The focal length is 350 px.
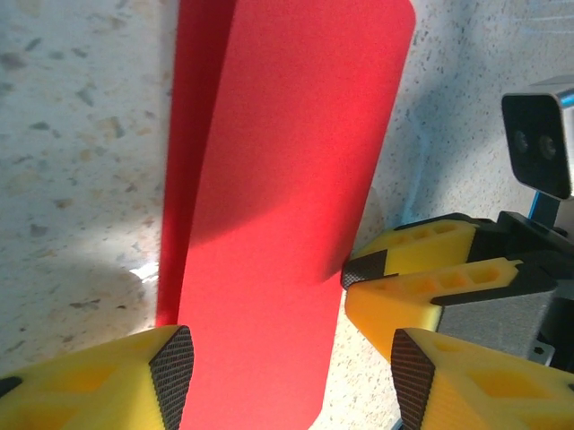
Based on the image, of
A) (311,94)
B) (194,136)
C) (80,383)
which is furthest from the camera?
(311,94)

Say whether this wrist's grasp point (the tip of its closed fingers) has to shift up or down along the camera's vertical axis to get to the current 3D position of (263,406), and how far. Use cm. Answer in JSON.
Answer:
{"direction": "down", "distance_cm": 5.2}

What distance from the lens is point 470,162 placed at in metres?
0.25

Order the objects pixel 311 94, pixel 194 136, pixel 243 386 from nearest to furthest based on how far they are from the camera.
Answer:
pixel 194 136 < pixel 311 94 < pixel 243 386

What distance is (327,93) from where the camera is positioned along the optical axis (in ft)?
0.40

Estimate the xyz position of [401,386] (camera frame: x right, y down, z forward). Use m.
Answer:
(0.029, 0.043, 0.086)

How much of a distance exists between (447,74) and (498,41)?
0.07 meters

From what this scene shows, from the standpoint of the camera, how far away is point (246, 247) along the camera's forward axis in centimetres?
11.7

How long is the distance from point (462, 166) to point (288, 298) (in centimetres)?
16.7

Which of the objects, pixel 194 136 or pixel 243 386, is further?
pixel 243 386

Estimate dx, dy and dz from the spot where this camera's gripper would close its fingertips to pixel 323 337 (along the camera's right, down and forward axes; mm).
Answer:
(17, 27, 82)

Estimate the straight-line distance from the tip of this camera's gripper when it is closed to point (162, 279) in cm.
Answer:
4.0

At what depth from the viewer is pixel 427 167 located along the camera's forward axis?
7.85 inches

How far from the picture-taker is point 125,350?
0.07 meters

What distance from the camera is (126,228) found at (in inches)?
3.40

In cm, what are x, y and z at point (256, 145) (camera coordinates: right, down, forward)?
(-0.9, -2.1, 10.7)

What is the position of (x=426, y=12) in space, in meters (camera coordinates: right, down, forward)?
(0.061, -0.088, 0.150)

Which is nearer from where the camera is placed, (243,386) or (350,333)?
(243,386)

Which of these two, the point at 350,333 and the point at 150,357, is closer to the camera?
the point at 150,357

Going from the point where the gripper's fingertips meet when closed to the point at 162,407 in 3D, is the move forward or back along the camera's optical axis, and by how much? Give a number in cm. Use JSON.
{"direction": "back", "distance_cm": 1.8}

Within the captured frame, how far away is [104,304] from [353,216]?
0.348 feet

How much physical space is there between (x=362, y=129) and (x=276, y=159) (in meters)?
0.05

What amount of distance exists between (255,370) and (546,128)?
0.15 metres

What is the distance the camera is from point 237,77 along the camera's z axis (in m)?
0.10

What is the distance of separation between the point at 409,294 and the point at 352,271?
39 mm

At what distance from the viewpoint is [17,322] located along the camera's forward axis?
0.249 feet

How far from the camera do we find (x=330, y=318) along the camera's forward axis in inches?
6.85
